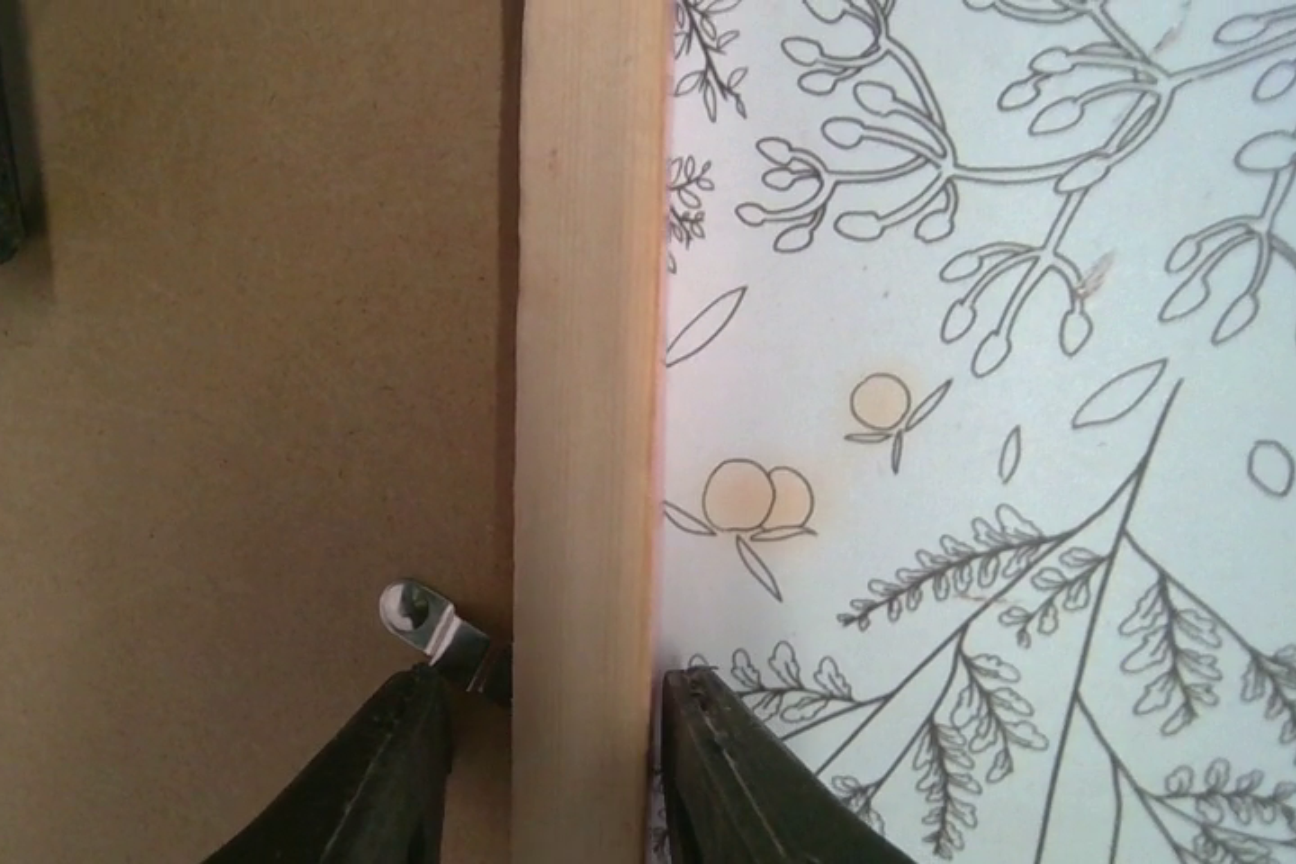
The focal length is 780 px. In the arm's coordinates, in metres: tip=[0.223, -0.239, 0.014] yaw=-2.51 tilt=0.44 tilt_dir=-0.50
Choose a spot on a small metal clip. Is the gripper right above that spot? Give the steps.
Small metal clip: at (416, 612)
Going straight down, the gripper lands at: (554, 711)
Offset right in the image ≈ -0.020 m
Offset up in the image ≈ 0.010 m
Image right, in the arm's axes = (cos(yaw), sin(yaw)) = (cos(-2.51), sin(-2.51)) = (-0.807, -0.590)
Image up, in the arm's axes = (-sin(yaw), cos(yaw)) = (0.590, -0.807)
Move = offset right × image right + offset up × image up = -0.020 × (-0.807, -0.590) + 0.010 × (0.590, -0.807) = (0.022, 0.004) m
Target = tip + move = (0.223, -0.239) + (0.022, 0.004) = (0.245, -0.235) m
Length of the move = √(0.022² + 0.004²) = 0.022 m
Lined up (within 0.02 m)? 0.022 ≥ 0.02, so no
